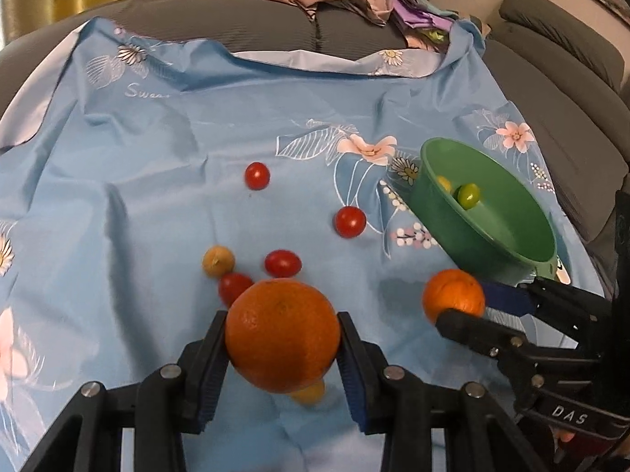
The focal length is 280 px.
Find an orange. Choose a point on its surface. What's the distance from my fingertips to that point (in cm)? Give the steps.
Where the fingertips would meet: pixel (286, 321), depth ≈ 13.1 cm
Orange: pixel (281, 328), depth ≈ 9.1 cm
Forward = object depth − fingertip depth = 9.1 − 13.1 = -4.0 cm
Right of the fingertips ≈ -0.2 cm
Down from the fingertips ≈ -0.8 cm
Distance = √(forward² + right² + down²) = √((-4.0)² + (-0.2)² + (-0.8)²) = 4.1 cm
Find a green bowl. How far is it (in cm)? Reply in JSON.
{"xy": [507, 253], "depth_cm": 18.5}
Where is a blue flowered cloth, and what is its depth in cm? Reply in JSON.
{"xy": [69, 278], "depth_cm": 19.2}
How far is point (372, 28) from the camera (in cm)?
50.9
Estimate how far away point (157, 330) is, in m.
0.19
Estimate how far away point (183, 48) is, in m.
0.37
